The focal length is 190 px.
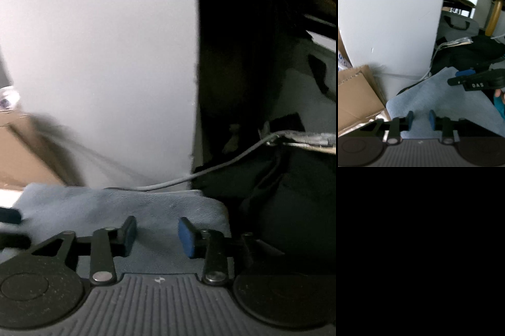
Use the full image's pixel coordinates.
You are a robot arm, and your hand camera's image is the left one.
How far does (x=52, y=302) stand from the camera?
1.45 inches

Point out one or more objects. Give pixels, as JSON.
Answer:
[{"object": "grey cable", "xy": [213, 168]}]

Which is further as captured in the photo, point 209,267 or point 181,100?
point 181,100

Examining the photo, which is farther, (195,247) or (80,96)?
(80,96)

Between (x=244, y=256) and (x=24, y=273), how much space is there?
3.50 inches

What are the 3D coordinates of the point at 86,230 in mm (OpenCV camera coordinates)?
(-64, 49, 136)

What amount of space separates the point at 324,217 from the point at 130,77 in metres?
0.261

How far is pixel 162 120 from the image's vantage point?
213mm

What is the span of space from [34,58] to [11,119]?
108mm

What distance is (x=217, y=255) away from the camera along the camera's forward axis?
0.070 meters

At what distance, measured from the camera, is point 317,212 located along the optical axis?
0.169 meters

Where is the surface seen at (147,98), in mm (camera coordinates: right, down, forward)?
(-22, -74, 194)

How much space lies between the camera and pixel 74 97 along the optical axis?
197 mm

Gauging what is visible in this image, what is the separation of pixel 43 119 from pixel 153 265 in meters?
0.235

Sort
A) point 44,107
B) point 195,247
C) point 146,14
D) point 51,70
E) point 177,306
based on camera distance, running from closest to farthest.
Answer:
point 177,306
point 195,247
point 146,14
point 51,70
point 44,107

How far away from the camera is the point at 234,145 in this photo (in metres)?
0.431

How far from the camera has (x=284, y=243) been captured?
6.77 inches

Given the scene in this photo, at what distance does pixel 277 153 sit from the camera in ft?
0.900
